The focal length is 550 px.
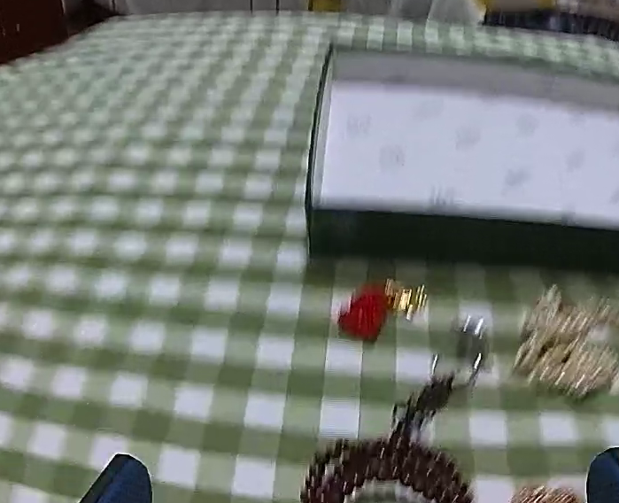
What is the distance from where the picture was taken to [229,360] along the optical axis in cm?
21.9

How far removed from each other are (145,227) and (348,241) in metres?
0.112

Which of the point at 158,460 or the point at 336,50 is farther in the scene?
the point at 336,50

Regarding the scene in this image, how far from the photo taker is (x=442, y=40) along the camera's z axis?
519 mm

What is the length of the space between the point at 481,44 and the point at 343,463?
1.592 feet

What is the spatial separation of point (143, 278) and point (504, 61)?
0.310 m

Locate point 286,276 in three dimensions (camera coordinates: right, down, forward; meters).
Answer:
(-0.011, 0.012, 0.255)

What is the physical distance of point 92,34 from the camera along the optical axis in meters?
0.601

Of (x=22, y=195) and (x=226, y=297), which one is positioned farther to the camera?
(x=22, y=195)

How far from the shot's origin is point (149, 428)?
0.641 feet

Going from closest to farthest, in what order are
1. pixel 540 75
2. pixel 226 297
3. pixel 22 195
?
pixel 226 297
pixel 22 195
pixel 540 75

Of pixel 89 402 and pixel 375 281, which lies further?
pixel 375 281

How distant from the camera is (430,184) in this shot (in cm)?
30.8

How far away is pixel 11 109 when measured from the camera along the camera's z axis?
414 mm

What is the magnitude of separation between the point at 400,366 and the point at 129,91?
327 mm

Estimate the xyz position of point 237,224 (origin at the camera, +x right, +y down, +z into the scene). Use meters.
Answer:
(-0.038, -0.014, 0.285)

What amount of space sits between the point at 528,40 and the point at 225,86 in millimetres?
368

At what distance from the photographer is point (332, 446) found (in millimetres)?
189

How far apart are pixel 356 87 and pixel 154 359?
0.271m

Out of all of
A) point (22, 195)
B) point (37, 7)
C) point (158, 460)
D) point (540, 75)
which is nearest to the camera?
point (158, 460)

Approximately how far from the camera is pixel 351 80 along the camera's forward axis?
16.09 inches

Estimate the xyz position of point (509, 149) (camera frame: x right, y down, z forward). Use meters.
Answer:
(0.132, -0.071, 0.342)

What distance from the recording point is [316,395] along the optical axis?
206 millimetres
